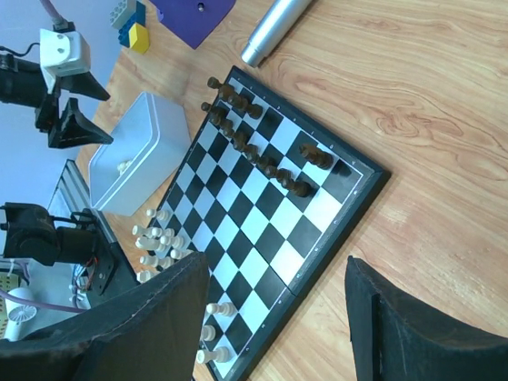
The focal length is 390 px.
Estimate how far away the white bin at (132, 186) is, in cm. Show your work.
Actual size ≈ 20.4 cm
Opposite edges: (99, 210), (177, 104)
Apparent size = sqrt((177 - 99)^2 + (210 - 104)^2) = 132 px
Distance from the camera = focal length * actual size / apparent size = 390 * 20.4 / 132 = 60.3 cm
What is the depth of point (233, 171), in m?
0.461
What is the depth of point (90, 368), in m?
0.064
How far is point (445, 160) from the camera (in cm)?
31.2
